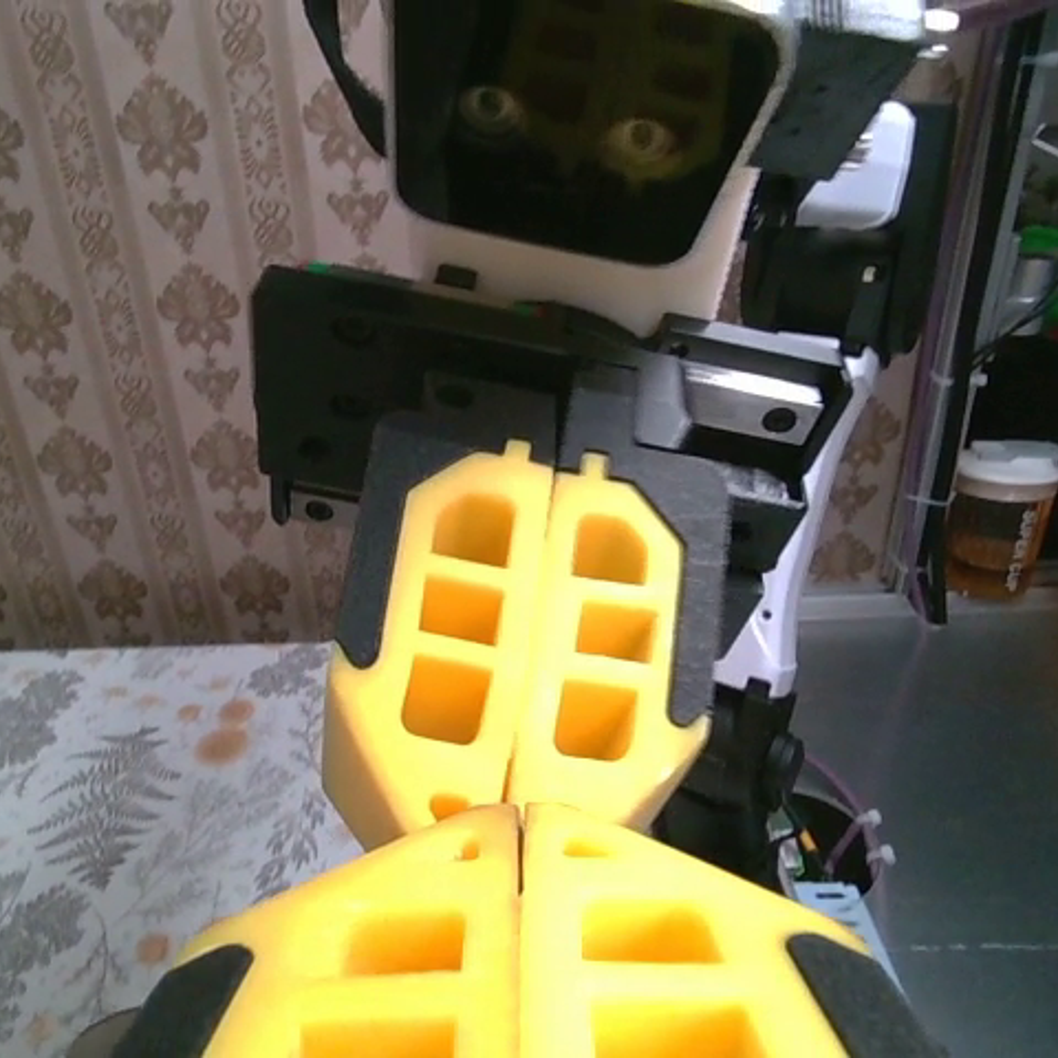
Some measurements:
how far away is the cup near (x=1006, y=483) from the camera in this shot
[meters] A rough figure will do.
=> About 0.74 m
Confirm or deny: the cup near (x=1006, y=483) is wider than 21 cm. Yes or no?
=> No
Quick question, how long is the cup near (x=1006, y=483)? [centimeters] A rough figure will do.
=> About 15 cm
